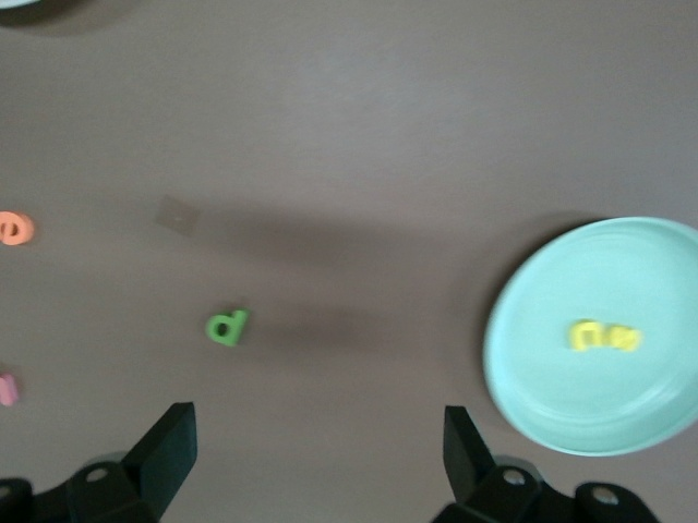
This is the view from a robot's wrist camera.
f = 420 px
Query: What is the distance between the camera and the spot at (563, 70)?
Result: Depth: 30.1 centimetres.
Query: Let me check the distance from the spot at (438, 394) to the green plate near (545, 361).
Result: Around 9.2 centimetres, point to point.
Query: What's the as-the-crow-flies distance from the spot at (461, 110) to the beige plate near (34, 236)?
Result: This image doesn't seem to have a beige plate in it.
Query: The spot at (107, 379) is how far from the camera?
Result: Roughly 34.7 centimetres.
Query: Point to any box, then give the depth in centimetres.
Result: I can't find the box in this picture.
